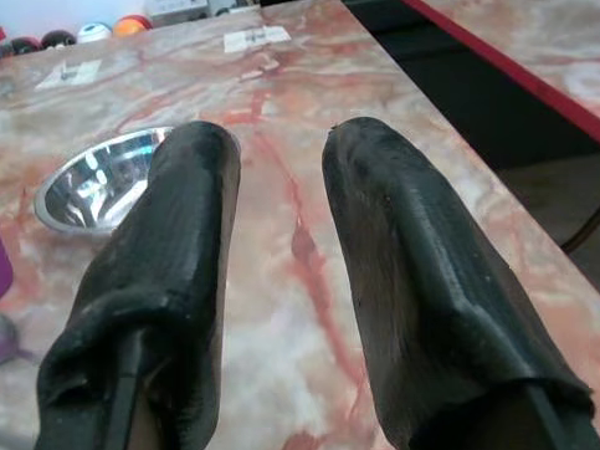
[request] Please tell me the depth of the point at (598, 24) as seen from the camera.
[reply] 0.552 metres
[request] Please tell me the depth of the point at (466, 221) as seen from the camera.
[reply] 0.067 metres
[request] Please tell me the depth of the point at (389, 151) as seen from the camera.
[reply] 0.080 metres
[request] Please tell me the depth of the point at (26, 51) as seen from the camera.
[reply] 1.227 metres
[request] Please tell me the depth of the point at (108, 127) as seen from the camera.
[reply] 0.543 metres
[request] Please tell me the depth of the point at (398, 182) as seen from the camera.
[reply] 0.071 metres
